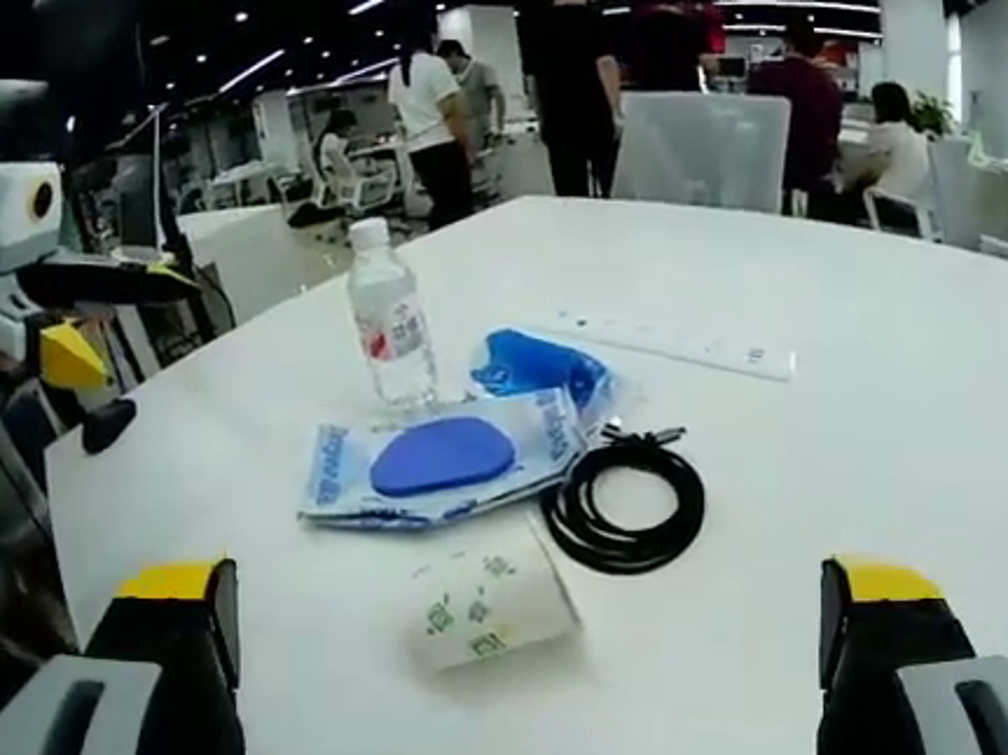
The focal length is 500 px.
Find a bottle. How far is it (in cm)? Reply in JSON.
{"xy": [380, 284], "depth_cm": 40.4}
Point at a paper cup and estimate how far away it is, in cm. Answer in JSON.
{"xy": [494, 599], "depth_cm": 21.8}
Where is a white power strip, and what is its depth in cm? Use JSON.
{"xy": [761, 361], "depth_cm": 47.2}
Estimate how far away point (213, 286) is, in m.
1.911
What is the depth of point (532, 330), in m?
0.594
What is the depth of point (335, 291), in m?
0.823
